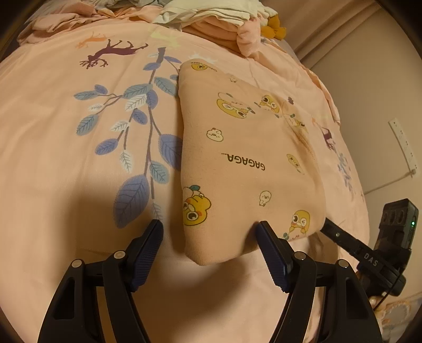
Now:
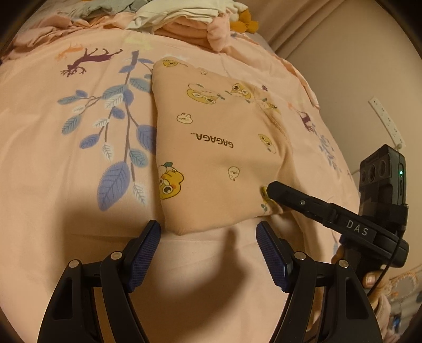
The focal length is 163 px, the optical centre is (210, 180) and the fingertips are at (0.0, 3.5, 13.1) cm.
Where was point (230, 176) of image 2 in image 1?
[261, 201]
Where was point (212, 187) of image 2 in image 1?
[239, 214]
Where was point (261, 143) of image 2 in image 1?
[290, 165]
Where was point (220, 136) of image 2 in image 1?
[252, 157]
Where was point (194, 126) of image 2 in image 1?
[224, 145]
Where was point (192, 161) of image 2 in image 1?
[221, 186]
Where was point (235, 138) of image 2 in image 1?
[267, 159]
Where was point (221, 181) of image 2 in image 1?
[250, 207]
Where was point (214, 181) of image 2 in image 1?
[243, 207]
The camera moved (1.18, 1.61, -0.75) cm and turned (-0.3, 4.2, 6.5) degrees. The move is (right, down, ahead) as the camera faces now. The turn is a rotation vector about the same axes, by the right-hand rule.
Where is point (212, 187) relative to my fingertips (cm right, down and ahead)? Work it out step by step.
Match in image 1: (239, 214)
Lens distortion: small
Without the rotation = (239, 214) rotated by (0.3, -4.2, -6.5) degrees = (230, 210)
Disparity in y = 210 − 187 = 23 px
Pixels from centre = 210 − 180 = 30 px
Depth = (focal length × move down − pixels from centre × move ahead) / disparity = (163 × 1.61 − 30 × (-0.75)) / 23 = (262.43 − (-22.5)) / 23 = 284.93 / 23 = 12.4 cm
Right of the camera = (x − centre x) × depth / focal length = (212 − 210) × 12.4 / 163 = 0.2 cm
Down from the camera = (y − centre y) × depth / focal length = (187 − 180) × 12.4 / 163 = 0.5 cm
Offset = (right, down, depth) − fingertips = (0.2, 0.5, 12.4) − (0.0, 3.5, 13.1) = (0.2, -3.0, -0.7) cm
Between the fingers? no
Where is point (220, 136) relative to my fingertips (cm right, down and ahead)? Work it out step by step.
Match in image 1: (252, 157)
Lens distortion: small
Without the rotation = (252, 157) rotated by (0.3, -4.2, -6.5) degrees = (237, 153)
Disparity in x = 237 − 220 = 17 px
Pixels from centre = 237 − 210 = 27 px
Depth = (focal length × move right − pixels from centre × move ahead) / disparity = (163 × 1.18 − 27 × (-0.75)) / 17 = (192.34 − (-20.25)) / 17 = 212.59 / 17 = 12.5 cm
Right of the camera = (x − centre x) × depth / focal length = (220 − 210) × 12.5 / 163 = 0.8 cm
Down from the camera = (y − centre y) × depth / focal length = (136 − 180) × 12.5 / 163 = -3.4 cm
Offset = (right, down, depth) − fingertips = (0.8, -3.4, 12.5) − (0.0, 3.5, 13.1) = (0.8, -6.9, -0.6) cm
Between the fingers? no
